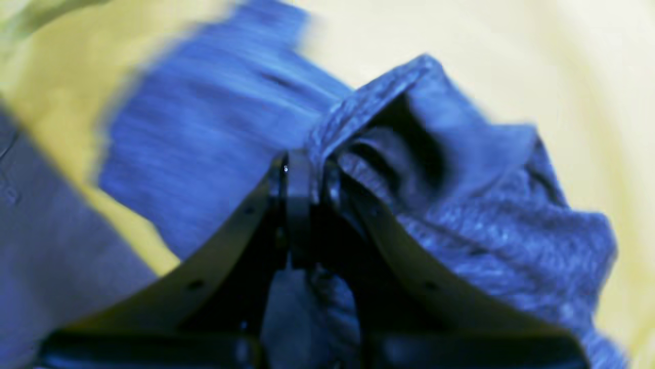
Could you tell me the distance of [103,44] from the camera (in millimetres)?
197

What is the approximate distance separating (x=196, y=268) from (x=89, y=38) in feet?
0.760

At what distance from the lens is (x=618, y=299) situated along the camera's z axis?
6.15 inches

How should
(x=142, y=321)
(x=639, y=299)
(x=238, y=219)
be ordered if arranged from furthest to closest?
(x=639, y=299) > (x=238, y=219) > (x=142, y=321)

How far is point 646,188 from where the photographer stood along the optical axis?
159 mm

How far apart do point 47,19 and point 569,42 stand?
356 mm

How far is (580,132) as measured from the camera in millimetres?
164

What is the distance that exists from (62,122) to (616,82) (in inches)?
14.30

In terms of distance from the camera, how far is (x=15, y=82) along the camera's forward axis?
0.656ft

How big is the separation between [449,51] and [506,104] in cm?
4.7

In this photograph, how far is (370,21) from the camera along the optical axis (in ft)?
0.579

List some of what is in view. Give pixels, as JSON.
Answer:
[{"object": "T-shirt", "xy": [461, 220]}]

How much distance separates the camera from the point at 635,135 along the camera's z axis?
0.161m

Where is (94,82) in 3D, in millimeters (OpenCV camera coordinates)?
(-165, -72, 196)

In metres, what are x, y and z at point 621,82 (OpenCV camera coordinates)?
(0.174, -0.061, 0.163)

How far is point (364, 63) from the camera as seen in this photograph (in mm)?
176

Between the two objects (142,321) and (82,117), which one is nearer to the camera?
(142,321)

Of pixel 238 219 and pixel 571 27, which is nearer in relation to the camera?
pixel 238 219
